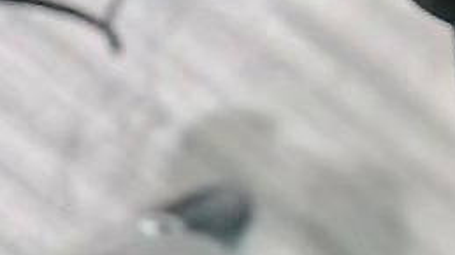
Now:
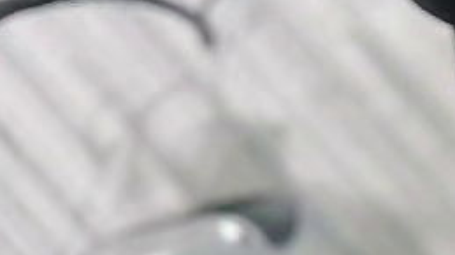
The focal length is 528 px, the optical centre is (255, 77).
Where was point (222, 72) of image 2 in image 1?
[142, 70]
